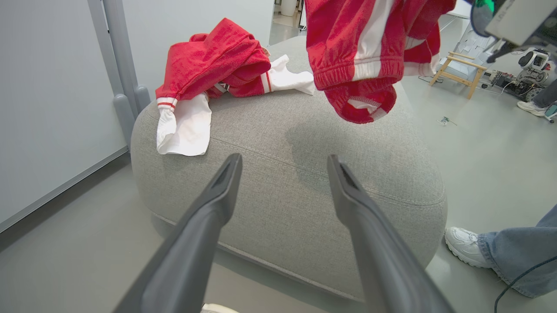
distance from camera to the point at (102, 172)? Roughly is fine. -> From the lens, the point at (102, 172) is about 63 cm away.
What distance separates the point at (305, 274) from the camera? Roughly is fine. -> The z-distance from the camera to the point at (305, 274) is 37 cm.
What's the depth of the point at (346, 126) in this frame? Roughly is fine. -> The point at (346, 126) sits 34 cm from the camera.
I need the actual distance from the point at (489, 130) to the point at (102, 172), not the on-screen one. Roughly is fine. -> The point at (489, 130) and the point at (102, 172) are 256 cm apart.
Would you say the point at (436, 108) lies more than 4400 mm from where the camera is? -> Nope.
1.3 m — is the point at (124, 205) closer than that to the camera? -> Yep.
